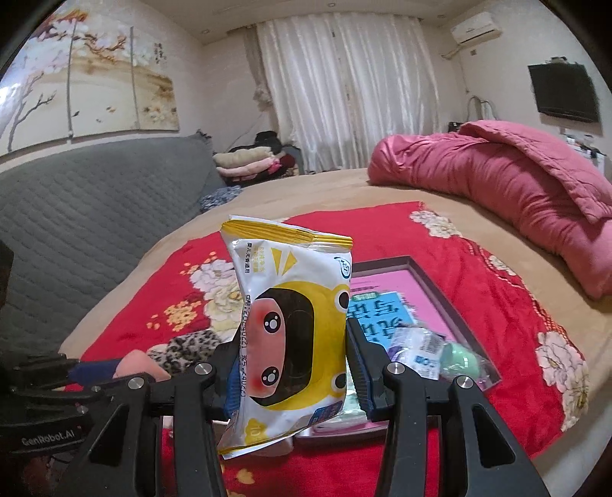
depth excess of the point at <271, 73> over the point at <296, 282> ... 206cm
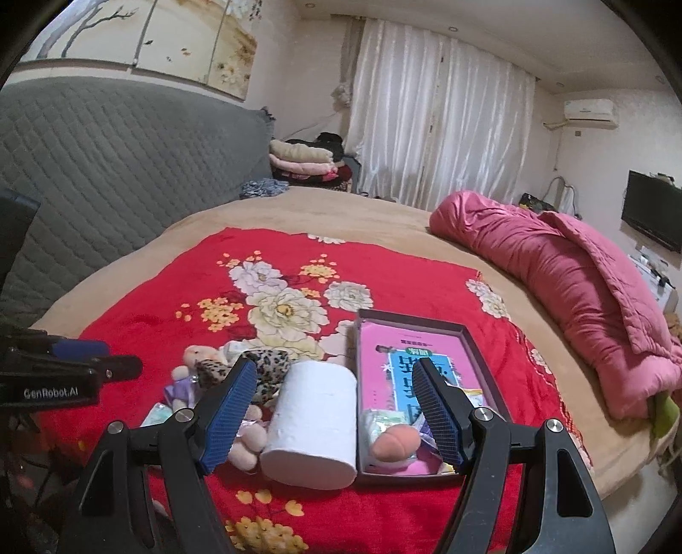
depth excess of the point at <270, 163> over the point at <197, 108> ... 99cm
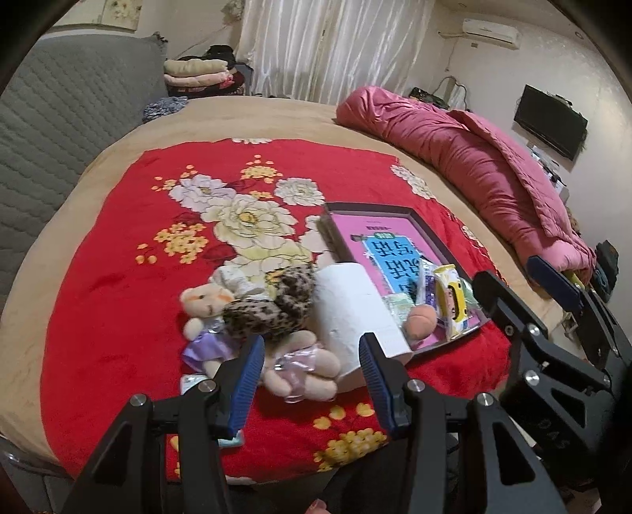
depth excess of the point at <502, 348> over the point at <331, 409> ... 9cm
